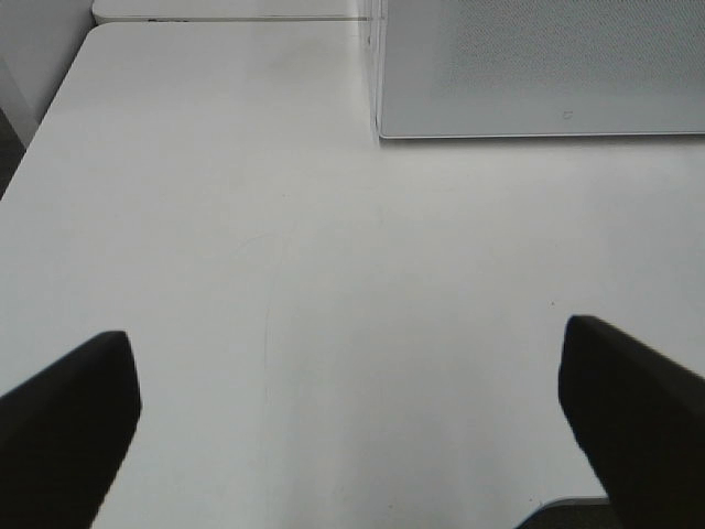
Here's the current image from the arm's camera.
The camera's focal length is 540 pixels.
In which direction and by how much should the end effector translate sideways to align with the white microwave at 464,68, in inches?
4.1 to the right

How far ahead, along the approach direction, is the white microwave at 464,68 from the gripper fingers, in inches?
15.6

